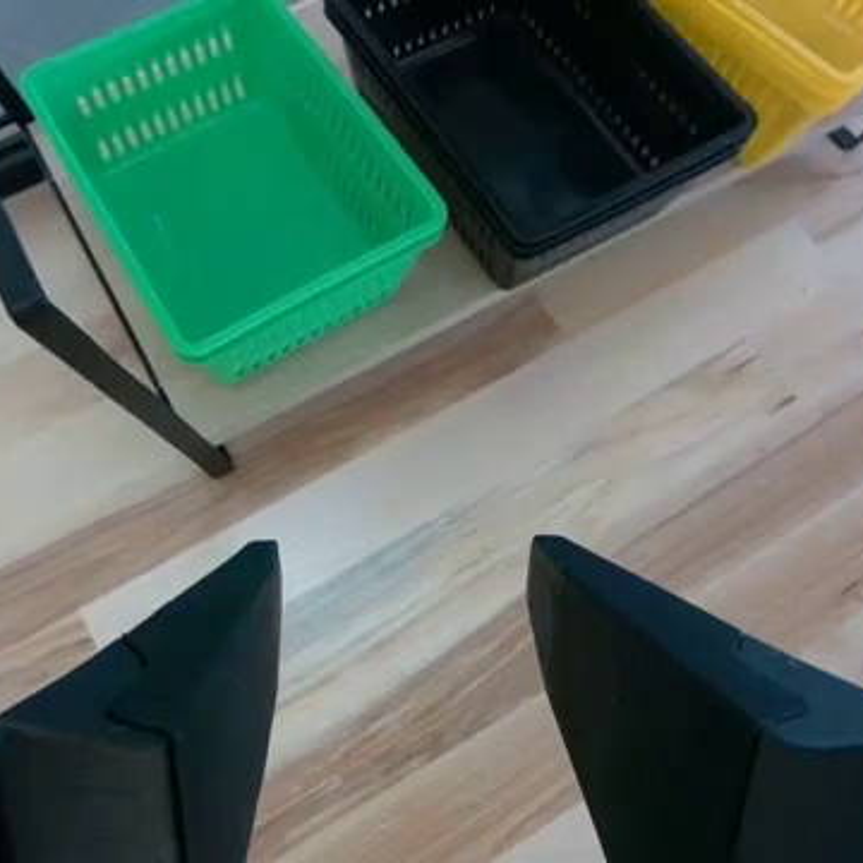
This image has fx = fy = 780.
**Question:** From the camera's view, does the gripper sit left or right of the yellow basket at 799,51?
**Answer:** Left

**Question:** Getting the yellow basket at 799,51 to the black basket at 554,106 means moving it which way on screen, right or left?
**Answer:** Left

